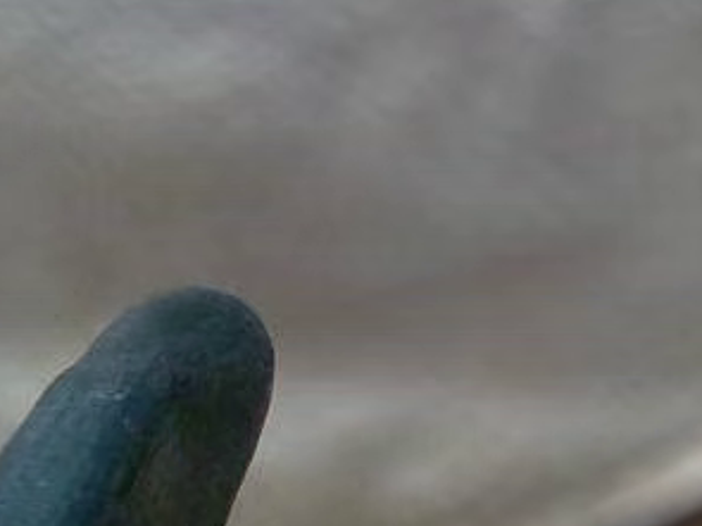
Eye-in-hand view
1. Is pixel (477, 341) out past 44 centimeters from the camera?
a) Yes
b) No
b) No
